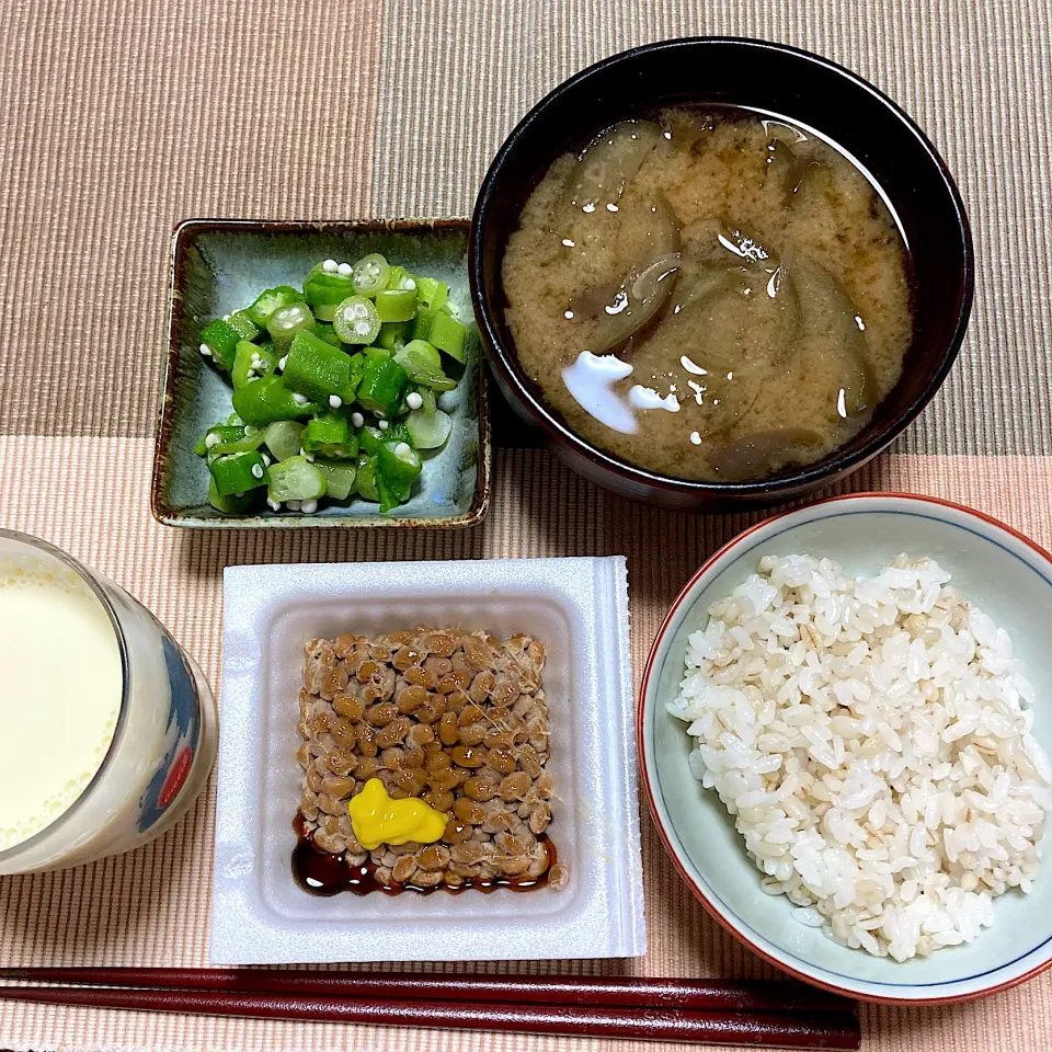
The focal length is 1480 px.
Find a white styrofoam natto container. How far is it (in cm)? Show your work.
Position in the image: (573, 763)
Edge pixels: (218, 802), (629, 727)
Apparent span = sqrt((629 - 218)^2 + (802 - 727)^2) = 418 px
Real span: about 10.1 cm
Distance = focal length * real span / apparent span = 1480 * 10.1 / 418 = 35.8 cm
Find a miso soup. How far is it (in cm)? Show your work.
Position in the image: (709, 295)
Edge pixels: (505, 255), (910, 334)
Apparent span = sqrt((910 - 505)^2 + (334 - 255)^2) = 413 px
Real span: about 9.6 cm
Distance = focal length * real span / apparent span = 1480 * 9.6 / 413 = 34.4 cm
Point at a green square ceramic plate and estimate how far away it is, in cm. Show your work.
Position in the image: (204, 390)
Edge pixels: (174, 298), (487, 453)
Apparent span = sqrt((487 - 174)^2 + (453 - 298)^2) = 349 px
Real span: about 8.9 cm
Distance = focal length * real span / apparent span = 1480 * 8.9 / 349 = 37.7 cm
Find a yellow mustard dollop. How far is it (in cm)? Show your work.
Position in the image: (392, 819)
Edge pixels: (347, 809), (445, 830)
Apparent span = sqrt((445 - 347)^2 + (830 - 809)^2) = 100 px
Real span: about 2.3 cm
Distance = focal length * real span / apparent span = 1480 * 2.3 / 100 = 34.0 cm
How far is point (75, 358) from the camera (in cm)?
40.3
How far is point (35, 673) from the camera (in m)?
0.337
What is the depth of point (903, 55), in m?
0.414
